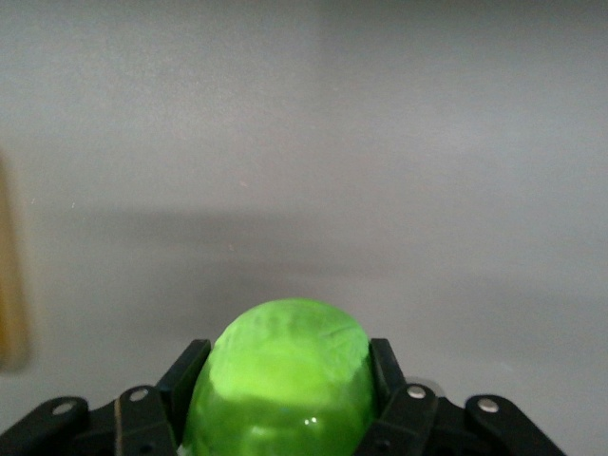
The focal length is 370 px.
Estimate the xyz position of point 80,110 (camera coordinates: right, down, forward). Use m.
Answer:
(-0.211, -0.111, 0.340)

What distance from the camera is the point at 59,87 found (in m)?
0.337

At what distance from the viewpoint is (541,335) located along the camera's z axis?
342mm

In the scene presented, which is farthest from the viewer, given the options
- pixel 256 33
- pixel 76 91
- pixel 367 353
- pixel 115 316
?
pixel 115 316

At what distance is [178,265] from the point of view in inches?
14.23

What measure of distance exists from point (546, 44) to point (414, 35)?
4.14 inches

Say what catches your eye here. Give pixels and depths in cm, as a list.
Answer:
- apple (283, 379): 11.0 cm

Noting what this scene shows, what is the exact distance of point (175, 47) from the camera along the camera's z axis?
32.0cm

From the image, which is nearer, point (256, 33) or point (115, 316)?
point (256, 33)

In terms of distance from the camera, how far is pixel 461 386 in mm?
360

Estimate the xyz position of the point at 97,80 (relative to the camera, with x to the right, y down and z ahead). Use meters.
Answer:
(-0.191, -0.136, 0.333)

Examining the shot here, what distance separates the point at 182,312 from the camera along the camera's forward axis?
37.1 cm

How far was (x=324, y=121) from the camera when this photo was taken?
1.054 ft

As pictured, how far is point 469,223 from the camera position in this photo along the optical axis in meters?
0.327

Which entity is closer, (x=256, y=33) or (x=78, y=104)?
(x=256, y=33)

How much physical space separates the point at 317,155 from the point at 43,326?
0.344 metres

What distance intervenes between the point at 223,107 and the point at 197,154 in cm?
4.9

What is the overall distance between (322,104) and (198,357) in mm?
244
